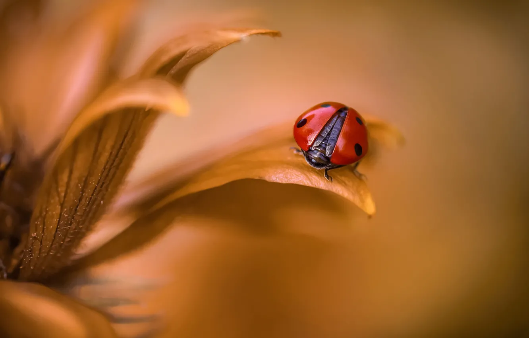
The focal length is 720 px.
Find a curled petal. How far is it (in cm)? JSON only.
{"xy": [210, 158], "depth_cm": 5.4}
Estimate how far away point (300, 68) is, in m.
0.061
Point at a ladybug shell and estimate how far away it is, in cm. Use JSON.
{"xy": [346, 136], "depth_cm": 5.3}
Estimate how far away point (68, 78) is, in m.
0.059
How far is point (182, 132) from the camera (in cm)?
5.9
